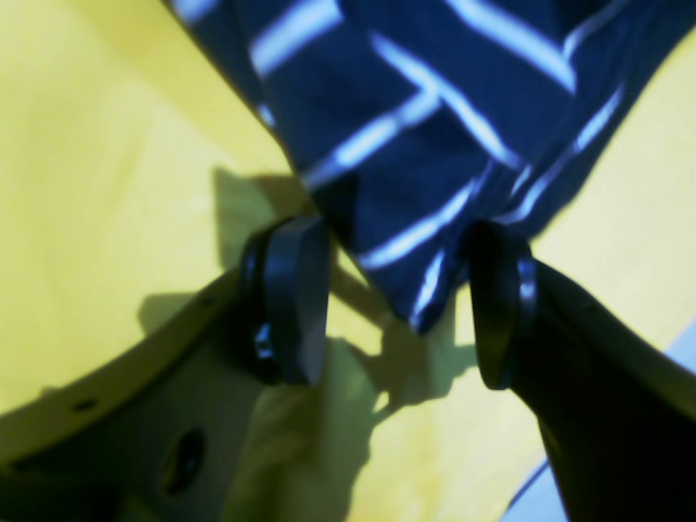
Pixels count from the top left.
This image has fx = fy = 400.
> So how far away from us is the point at (376, 402) in this picture, in centimetres? Round it. Number only.
17
> How far back from the lens is the point at (193, 115), in centimetres? Round it. Number only.
12
> Tell me the distance between the point at (193, 115) and the point at (183, 222). Measure in centimetres. Round it. Number only.
3
> Does the point at (172, 106) sit beyond the 20 cm mark from the camera?
No.
